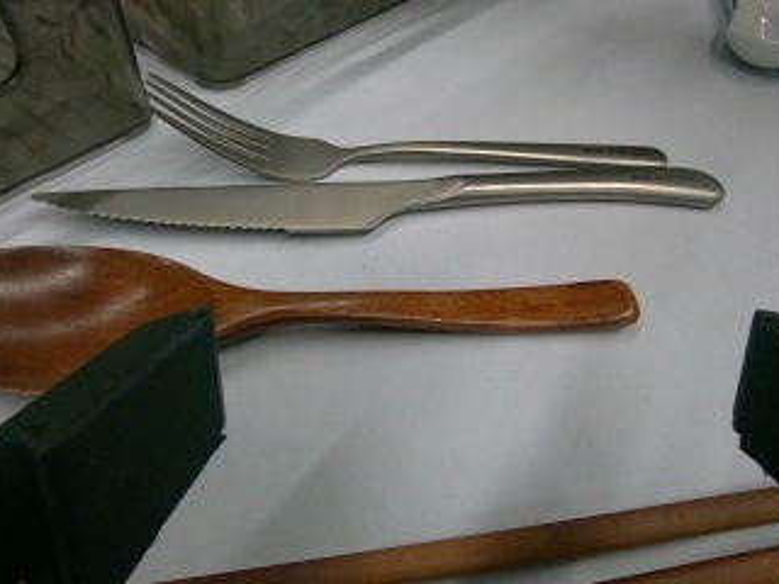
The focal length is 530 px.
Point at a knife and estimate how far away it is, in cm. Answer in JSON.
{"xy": [315, 208], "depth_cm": 16.6}
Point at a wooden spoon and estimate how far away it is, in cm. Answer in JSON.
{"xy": [23, 310], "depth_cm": 11.8}
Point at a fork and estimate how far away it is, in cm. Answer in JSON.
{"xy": [286, 156], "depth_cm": 18.1}
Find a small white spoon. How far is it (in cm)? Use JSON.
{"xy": [758, 42], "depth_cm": 26.7}
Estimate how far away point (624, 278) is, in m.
0.17
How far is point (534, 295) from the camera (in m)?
0.15
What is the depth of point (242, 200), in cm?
16.3
